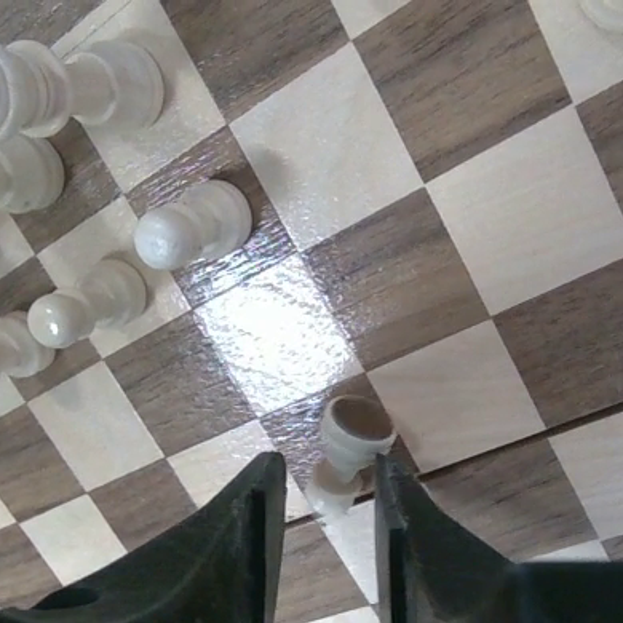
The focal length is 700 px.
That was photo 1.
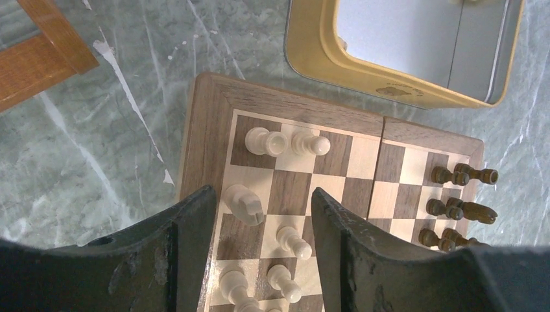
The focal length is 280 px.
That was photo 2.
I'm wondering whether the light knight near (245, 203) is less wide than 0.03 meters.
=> Yes.
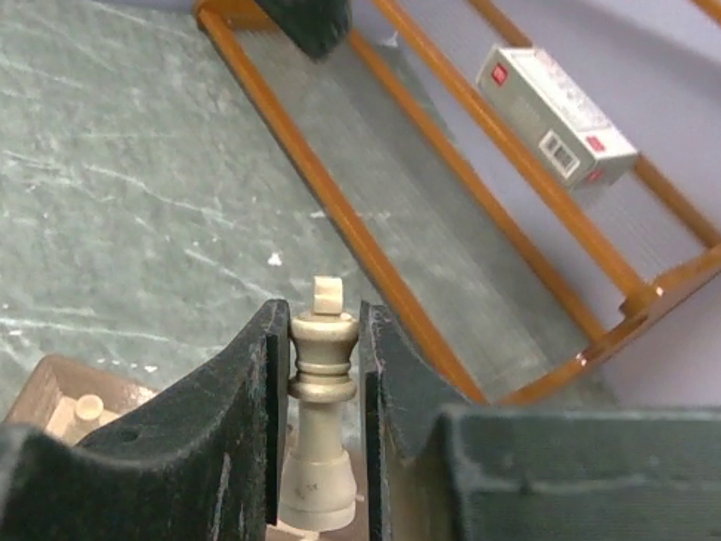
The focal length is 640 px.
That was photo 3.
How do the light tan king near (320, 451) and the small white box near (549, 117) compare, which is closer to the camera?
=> The light tan king is nearer.
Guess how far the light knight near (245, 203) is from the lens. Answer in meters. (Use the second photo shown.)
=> Estimated at 0.154 meters.
